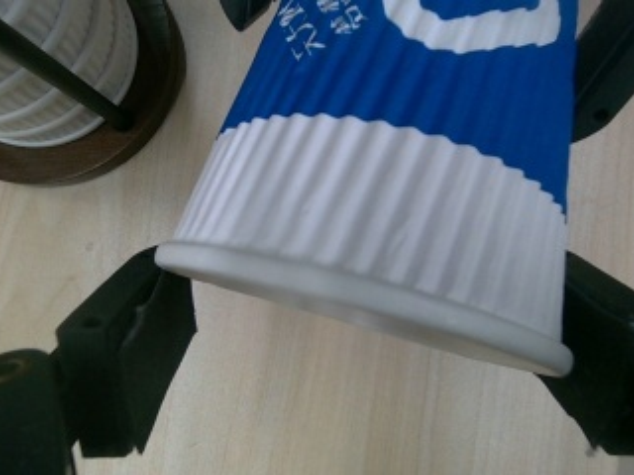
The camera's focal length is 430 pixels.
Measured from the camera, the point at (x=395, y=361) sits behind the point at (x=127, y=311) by 11 cm.
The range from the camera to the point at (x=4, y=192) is 17 cm.
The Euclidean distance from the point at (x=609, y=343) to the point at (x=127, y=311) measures 8 cm.
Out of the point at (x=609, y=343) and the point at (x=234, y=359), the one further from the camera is the point at (x=234, y=359).
